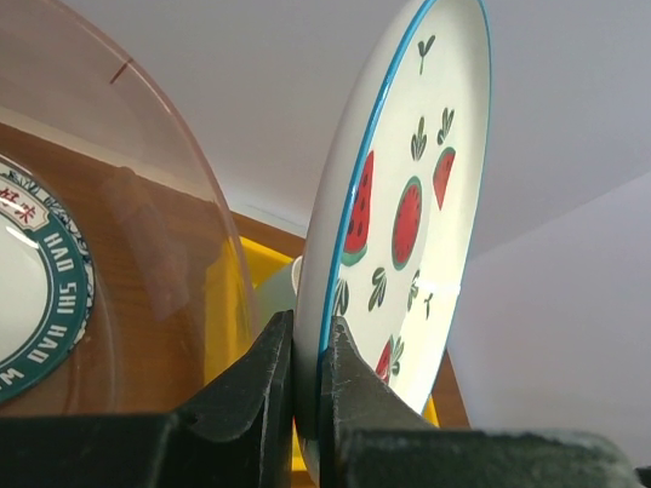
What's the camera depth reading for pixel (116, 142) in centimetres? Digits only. 42.0
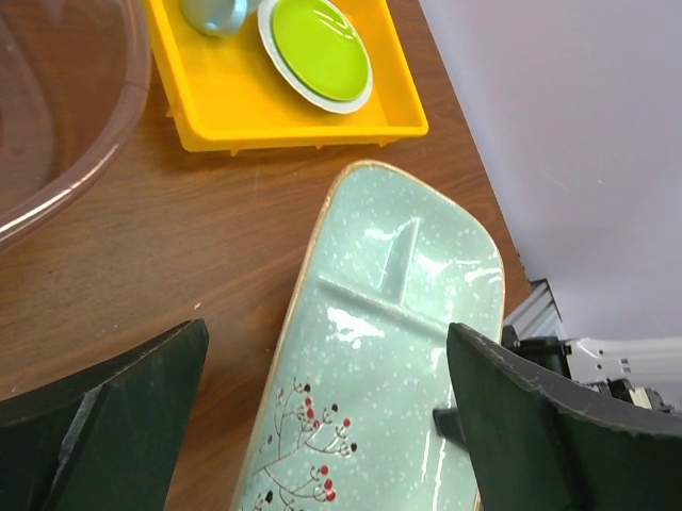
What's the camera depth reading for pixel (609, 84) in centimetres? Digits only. 70.0
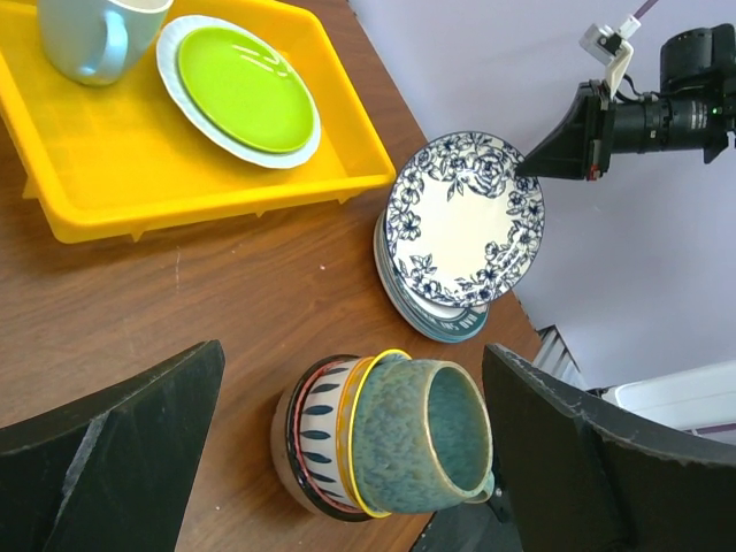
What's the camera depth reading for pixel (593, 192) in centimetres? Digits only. 71.5
